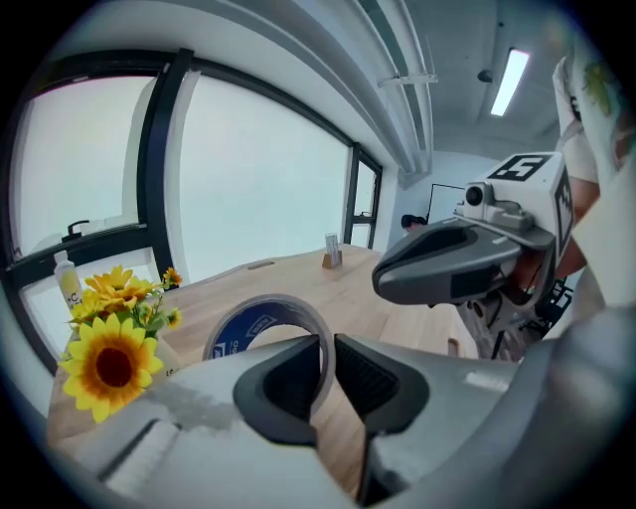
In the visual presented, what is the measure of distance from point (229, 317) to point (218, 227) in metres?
0.804

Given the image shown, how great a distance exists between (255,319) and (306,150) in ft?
4.074

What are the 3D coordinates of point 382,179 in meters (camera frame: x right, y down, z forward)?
(0.913, -1.133, 1.974)

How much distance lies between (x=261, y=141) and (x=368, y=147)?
122.3 cm

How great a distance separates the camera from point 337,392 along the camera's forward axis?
16.9 cm

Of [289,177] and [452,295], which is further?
[289,177]

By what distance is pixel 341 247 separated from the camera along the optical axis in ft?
3.198

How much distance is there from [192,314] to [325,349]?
0.359m

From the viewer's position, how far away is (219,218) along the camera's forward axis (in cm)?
71.2

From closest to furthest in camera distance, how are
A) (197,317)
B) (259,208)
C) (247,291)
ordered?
(197,317), (247,291), (259,208)

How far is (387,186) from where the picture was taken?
6.434ft

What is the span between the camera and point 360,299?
406mm

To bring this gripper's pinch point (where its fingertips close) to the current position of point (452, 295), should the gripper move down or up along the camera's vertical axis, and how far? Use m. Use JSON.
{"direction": "up", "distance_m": 0.030}

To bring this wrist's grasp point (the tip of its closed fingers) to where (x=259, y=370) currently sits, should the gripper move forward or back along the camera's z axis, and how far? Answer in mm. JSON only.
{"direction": "back", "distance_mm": 55}

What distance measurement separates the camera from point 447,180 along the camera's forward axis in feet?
6.595

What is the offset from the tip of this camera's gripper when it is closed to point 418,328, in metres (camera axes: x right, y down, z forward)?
(0.221, 0.115, 0.181)

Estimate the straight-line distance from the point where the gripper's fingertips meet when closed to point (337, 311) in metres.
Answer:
0.259

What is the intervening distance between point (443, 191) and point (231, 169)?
3040mm

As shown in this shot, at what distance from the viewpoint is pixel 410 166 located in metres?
2.006

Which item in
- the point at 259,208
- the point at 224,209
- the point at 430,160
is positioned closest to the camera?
the point at 224,209

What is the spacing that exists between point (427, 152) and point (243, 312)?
2406 mm

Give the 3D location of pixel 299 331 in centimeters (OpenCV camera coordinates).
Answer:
(-4.1, 15.3, 28.3)

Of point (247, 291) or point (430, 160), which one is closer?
point (247, 291)

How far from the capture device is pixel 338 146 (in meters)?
1.260

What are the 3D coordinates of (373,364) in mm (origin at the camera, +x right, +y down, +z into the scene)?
(27, 54, 63)

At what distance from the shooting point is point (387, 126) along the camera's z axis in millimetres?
1181

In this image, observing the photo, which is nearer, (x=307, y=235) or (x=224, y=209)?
(x=224, y=209)
